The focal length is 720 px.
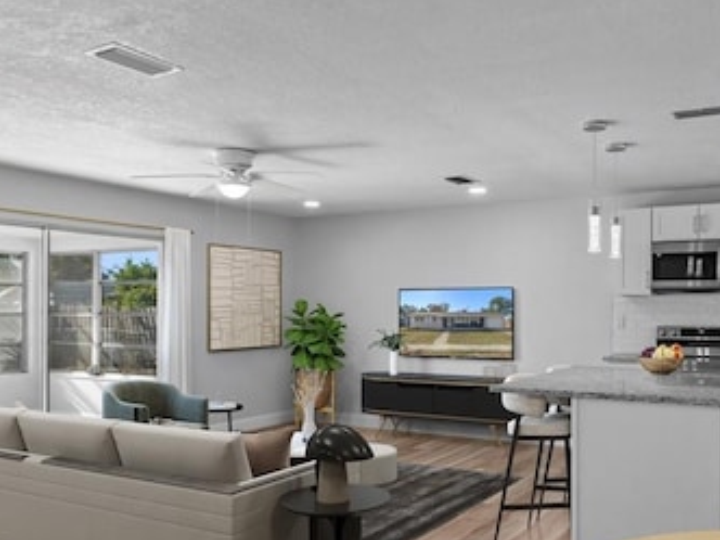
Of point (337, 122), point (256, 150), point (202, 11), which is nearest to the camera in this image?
point (202, 11)

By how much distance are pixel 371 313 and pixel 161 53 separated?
542 cm

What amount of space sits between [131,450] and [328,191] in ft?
12.1

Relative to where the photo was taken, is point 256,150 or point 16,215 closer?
point 256,150

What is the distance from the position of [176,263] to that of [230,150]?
2.54 m

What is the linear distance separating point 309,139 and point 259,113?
65 cm

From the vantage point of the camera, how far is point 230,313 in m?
7.89

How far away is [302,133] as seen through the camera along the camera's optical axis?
458 centimetres

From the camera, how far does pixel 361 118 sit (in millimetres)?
4192

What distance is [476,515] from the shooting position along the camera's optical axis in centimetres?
467

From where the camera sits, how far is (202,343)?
7573mm

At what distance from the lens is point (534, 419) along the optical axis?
13.5ft

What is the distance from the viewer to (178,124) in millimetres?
4426

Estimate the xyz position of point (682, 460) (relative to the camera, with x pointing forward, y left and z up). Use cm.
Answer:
(305, -143, -84)

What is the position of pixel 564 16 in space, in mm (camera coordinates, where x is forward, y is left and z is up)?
(2642, -761, 936)

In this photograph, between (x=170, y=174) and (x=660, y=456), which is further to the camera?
(x=170, y=174)

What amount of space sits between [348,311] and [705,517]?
582cm

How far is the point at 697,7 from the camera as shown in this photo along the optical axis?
251 cm

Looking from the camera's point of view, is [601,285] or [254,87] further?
[601,285]

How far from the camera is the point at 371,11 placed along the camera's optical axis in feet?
8.83

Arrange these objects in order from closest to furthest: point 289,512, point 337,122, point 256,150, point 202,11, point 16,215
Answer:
point 202,11 → point 289,512 → point 337,122 → point 256,150 → point 16,215

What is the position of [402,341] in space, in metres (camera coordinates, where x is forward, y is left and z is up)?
(8.01, -0.49, -0.80)

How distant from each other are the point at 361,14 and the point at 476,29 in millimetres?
454
